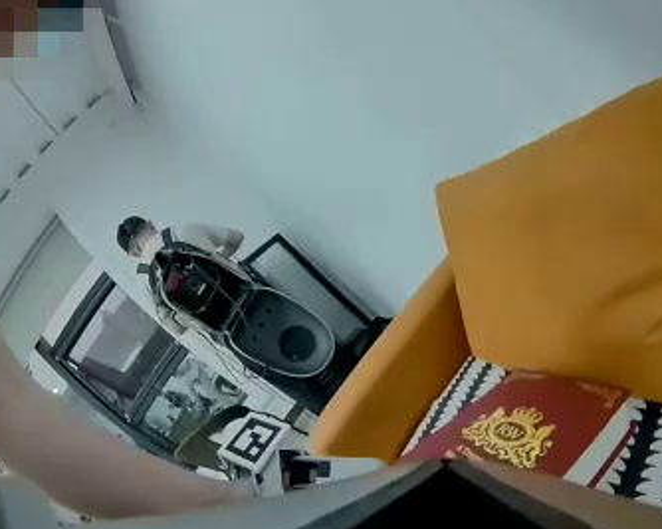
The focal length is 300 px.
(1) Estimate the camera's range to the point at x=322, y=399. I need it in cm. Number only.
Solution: 136.8
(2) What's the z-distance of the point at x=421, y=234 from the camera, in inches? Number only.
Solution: 37.8
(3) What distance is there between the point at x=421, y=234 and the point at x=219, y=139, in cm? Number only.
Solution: 125.3
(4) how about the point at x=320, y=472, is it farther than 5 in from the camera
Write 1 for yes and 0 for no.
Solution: 1
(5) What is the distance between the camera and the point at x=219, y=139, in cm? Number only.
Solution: 164.4
